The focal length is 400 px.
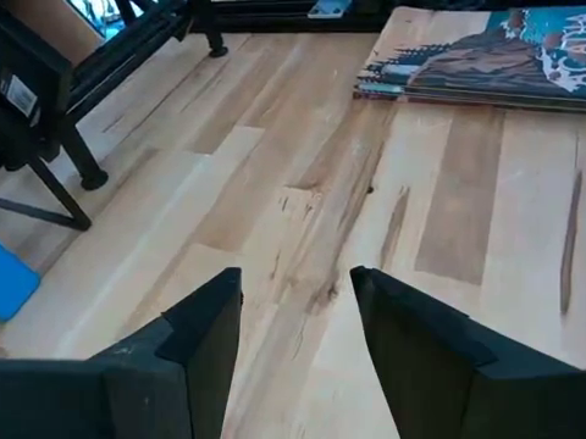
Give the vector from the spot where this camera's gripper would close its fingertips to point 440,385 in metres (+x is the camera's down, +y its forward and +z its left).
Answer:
(0.008, -0.041, -0.024)

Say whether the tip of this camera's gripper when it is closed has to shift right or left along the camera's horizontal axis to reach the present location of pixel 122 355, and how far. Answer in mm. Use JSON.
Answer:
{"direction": "left", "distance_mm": 27}

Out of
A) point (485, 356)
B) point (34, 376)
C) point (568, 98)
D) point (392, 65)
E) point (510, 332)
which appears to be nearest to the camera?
point (34, 376)

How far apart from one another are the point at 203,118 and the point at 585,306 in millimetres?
392

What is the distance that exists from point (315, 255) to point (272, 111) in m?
0.21

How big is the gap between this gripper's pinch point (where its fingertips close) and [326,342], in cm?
16.3

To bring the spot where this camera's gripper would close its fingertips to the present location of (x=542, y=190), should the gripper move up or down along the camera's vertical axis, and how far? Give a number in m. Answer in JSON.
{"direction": "up", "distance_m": 0.042}

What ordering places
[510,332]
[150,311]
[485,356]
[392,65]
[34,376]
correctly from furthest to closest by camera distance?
[392,65], [150,311], [510,332], [485,356], [34,376]

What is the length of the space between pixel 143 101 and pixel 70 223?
0.21 m

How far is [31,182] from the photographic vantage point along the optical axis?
42.8 cm

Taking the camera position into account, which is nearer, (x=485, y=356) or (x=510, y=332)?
(x=485, y=356)

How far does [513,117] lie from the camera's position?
0.38 meters

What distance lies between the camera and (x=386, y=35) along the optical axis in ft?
1.51

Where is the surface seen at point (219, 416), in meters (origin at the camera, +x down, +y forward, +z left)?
(0.043, 0.085, 0.016)

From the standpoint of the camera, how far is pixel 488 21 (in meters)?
0.45

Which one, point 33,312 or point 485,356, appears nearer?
point 485,356

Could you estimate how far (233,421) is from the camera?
0.766ft

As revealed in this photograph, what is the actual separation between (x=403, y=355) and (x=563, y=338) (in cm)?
21.6

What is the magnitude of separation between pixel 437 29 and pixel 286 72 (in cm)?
17.8

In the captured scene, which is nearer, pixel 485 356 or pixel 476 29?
pixel 485 356

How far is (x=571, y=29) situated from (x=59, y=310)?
54.3 centimetres

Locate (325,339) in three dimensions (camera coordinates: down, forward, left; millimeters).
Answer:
(79, 261, -20)

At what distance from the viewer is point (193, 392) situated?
66 mm

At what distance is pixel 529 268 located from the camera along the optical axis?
277mm

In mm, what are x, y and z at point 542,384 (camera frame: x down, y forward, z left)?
(19, 47, -28)

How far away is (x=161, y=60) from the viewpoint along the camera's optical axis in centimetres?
58.9

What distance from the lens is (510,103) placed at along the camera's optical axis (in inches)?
14.96
